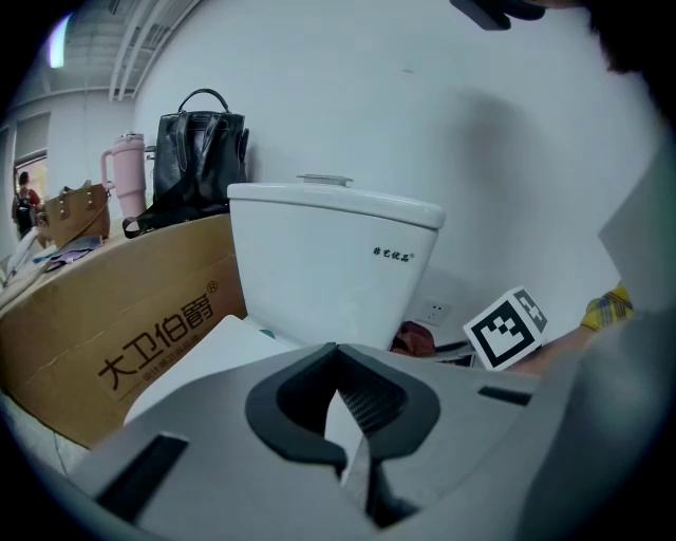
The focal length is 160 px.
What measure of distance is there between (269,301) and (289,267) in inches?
4.37

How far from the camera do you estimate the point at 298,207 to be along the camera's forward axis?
0.205 meters

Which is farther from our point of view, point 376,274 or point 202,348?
point 202,348

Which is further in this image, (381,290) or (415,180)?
(415,180)

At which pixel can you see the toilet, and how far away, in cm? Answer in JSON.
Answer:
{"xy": [284, 313], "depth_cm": 30.7}

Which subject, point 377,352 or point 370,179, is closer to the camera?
point 377,352

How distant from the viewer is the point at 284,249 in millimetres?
244

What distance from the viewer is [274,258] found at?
26.0 centimetres

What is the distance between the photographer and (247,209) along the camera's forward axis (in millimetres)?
242

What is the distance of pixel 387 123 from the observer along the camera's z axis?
0.282 m

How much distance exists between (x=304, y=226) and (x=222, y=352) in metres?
0.293

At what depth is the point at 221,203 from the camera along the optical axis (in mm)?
341

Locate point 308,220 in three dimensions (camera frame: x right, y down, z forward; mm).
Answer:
(-37, -64, 207)

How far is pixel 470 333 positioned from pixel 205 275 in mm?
528

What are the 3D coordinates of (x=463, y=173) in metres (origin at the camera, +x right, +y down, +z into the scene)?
(0.281, -0.209, 0.269)

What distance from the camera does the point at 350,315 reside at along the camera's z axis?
24.7 cm

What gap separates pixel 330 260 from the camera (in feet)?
0.723

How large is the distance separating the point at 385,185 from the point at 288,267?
28.7 centimetres
